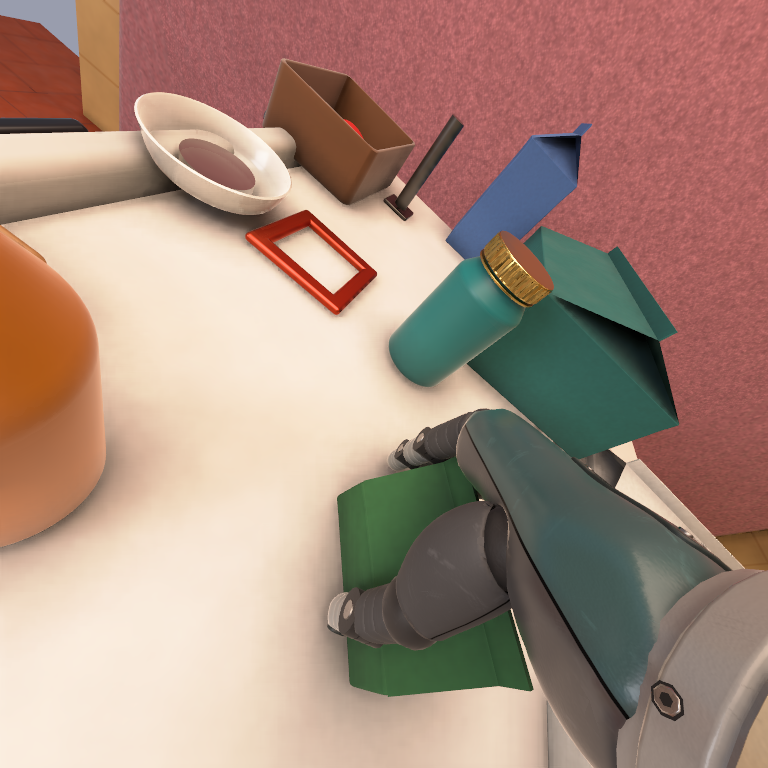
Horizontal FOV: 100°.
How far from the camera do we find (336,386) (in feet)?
0.78

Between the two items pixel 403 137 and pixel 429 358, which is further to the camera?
pixel 403 137

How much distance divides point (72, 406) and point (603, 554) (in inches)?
4.86

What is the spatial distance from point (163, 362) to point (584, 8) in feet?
3.25

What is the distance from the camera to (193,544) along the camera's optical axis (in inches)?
5.65

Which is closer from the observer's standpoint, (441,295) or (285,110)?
(441,295)

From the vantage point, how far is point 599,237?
0.83m

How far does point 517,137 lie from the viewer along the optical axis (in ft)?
2.51

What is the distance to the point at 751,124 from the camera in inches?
25.04

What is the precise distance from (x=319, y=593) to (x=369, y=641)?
4.9cm

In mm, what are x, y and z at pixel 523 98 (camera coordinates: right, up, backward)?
(317, 649, -722)

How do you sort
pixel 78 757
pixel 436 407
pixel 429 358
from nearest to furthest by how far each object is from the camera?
1. pixel 78 757
2. pixel 429 358
3. pixel 436 407

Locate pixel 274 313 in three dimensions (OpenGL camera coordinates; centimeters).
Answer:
(-8.3, 5.3, -24.0)

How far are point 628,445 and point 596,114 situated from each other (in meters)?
0.72

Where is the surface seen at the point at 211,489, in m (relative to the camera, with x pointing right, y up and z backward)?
(-0.086, -0.053, -0.158)

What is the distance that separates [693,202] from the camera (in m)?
0.73

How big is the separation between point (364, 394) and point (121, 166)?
22.3 centimetres

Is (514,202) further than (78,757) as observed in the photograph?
Yes

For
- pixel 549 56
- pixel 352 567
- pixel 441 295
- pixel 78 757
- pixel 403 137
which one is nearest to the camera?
pixel 78 757

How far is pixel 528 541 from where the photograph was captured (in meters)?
0.07

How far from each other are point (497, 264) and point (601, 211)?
0.83 metres

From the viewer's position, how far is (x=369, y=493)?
0.557ft

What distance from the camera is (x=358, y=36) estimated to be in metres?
0.75
